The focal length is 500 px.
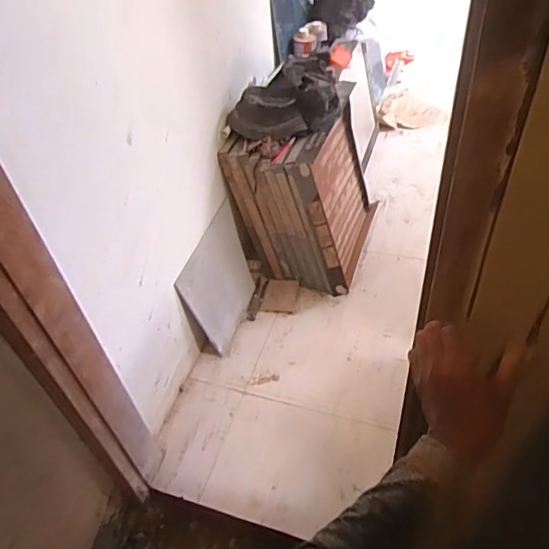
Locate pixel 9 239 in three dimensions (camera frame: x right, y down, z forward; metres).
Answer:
(-0.467, -0.062, 0.874)

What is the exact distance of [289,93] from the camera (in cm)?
169.0

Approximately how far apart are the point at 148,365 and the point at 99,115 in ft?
2.51

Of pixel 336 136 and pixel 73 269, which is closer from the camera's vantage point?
pixel 73 269

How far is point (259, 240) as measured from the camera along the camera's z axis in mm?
2008

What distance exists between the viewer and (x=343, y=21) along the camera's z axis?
2.30m

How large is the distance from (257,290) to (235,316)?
192 millimetres

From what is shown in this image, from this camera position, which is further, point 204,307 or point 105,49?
point 204,307

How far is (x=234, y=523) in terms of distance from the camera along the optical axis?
1.51 m

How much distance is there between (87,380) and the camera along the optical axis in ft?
3.86

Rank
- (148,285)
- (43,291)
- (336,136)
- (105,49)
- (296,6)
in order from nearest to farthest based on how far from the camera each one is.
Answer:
(43,291) < (105,49) < (148,285) < (336,136) < (296,6)

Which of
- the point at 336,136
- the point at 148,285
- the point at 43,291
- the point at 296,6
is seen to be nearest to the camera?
the point at 43,291

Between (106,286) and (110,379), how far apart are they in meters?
0.24

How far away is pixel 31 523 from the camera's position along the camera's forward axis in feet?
3.70

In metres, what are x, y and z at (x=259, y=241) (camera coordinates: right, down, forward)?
(-0.060, -0.132, 2.011)

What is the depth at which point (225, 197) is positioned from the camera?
1.86 m

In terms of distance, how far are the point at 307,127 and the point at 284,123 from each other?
0.08m

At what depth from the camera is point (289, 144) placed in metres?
1.74

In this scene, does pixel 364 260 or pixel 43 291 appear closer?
pixel 43 291

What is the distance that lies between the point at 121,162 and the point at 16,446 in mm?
700

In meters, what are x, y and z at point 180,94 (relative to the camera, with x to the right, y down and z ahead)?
(-0.281, -0.538, 1.472)

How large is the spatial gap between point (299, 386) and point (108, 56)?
1.21 metres

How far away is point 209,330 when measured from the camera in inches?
71.40
